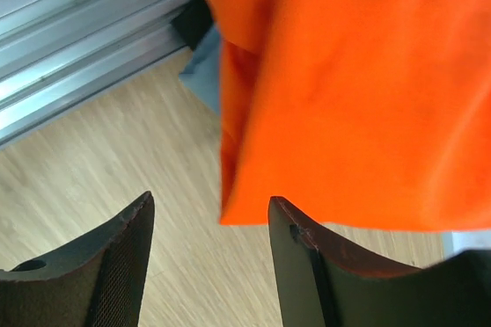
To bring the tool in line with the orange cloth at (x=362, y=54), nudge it right.
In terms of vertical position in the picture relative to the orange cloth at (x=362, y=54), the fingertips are further down.
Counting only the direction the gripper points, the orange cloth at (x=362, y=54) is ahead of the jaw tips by 9 cm.
